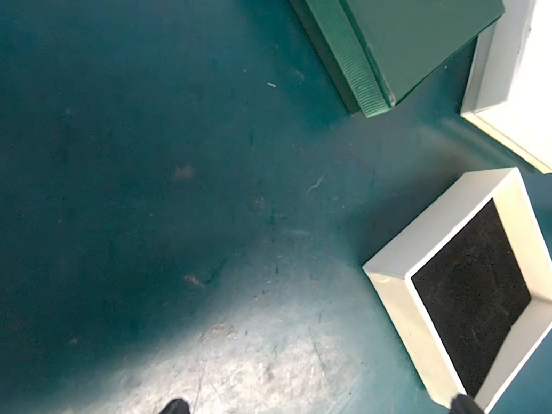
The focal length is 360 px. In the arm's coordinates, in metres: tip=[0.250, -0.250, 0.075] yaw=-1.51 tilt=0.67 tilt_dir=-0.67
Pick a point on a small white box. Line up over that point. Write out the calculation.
Small white box: at (494, 188)
Going straight down, the gripper lands at: (250, 324)
Gap right in the image ≈ 0.112 m
Gap up in the image ≈ 0.053 m
Image right, in the arm's axes = (cos(yaw), sin(yaw)) = (cos(-1.51), sin(-1.51)) = (0.061, -0.998)
Image up, in the arm's axes = (-sin(yaw), cos(yaw)) = (0.998, 0.061)
Move = gap right · image right + gap up · image up = 0.112 · (0.061, -0.998) + 0.053 · (0.998, 0.061) = (0.060, -0.109) m
New position = tip + move = (0.250, -0.250) + (0.060, -0.109) = (0.310, -0.359) m
Length of the move = √(0.060² + (-0.109)²) = 0.124 m
Lined up to begin with (within 0.02 m)? 0.124 ≥ 0.02, so no
